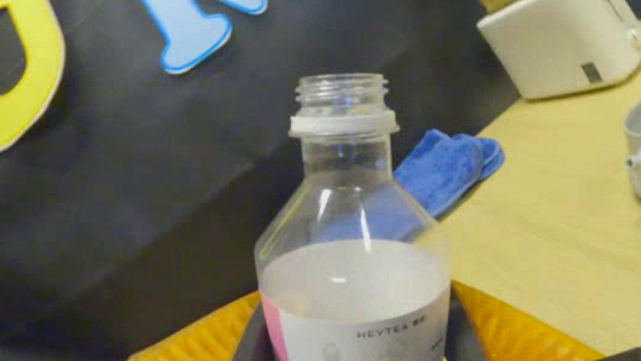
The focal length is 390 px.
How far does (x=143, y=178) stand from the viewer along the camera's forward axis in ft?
1.423

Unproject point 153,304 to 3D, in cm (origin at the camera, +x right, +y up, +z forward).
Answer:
(-22.8, -20.1, 47.5)

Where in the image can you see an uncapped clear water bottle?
(355, 309)

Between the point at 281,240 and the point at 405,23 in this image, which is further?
the point at 405,23

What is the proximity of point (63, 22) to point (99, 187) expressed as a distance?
0.248 m

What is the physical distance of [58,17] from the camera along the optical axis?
0.380 m

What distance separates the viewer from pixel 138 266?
0.458m

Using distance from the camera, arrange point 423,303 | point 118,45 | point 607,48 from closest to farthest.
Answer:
point 423,303, point 607,48, point 118,45

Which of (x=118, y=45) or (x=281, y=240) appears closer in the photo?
(x=281, y=240)

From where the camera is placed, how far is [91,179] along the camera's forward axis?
0.426 m

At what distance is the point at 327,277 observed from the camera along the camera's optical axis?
10.0 cm

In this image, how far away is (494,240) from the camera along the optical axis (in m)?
0.272

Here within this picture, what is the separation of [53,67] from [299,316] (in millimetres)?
488

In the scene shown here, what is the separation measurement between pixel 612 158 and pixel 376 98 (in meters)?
0.251

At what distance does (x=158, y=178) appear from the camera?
436mm

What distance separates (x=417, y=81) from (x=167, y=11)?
33.1cm

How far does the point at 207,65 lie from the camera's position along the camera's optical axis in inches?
16.58

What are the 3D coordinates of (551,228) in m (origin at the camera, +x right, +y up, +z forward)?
(0.160, -0.045, 0.237)
